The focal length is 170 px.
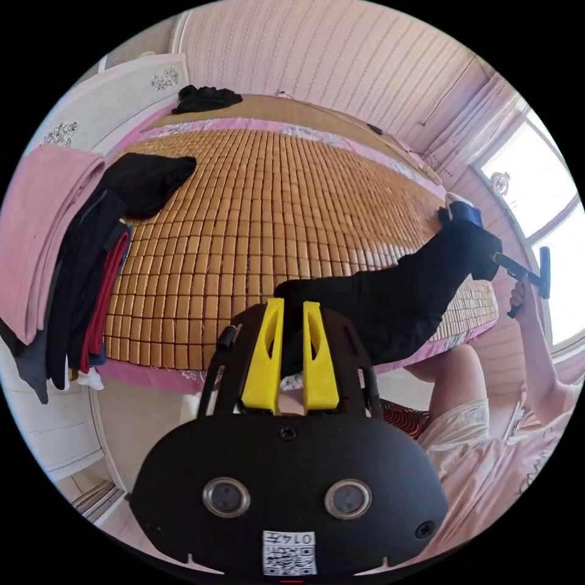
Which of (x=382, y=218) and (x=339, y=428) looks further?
(x=382, y=218)

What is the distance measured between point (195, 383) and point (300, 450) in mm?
331

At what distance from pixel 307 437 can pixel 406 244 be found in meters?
0.689

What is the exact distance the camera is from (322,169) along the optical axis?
1.833 ft

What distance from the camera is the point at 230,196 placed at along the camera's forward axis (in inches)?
15.99

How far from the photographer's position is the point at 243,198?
0.416 metres

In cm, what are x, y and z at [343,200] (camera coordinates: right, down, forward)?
(16.8, -33.5, 51.7)

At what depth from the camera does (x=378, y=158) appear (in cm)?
78.4

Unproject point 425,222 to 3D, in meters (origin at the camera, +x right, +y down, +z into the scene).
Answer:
(0.657, -0.381, 0.656)

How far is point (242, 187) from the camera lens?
0.427m

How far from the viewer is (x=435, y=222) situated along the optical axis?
0.703 meters

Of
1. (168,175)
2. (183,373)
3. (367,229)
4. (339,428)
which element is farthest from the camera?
(367,229)

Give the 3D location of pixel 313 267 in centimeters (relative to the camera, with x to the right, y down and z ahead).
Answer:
(4.6, -7.3, 39.6)

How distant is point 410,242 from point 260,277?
1.896 ft

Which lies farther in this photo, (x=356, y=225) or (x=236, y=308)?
(x=356, y=225)

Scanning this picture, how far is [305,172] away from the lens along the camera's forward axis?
0.519 m

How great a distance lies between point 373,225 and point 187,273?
570mm

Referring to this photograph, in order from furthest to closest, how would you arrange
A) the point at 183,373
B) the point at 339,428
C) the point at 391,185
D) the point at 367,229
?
the point at 391,185 → the point at 367,229 → the point at 183,373 → the point at 339,428

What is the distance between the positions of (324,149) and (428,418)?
3.802 feet

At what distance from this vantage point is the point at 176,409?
67.2cm

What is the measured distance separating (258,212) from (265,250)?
0.121 meters

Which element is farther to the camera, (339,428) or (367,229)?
(367,229)

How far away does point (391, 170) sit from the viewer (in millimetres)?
767
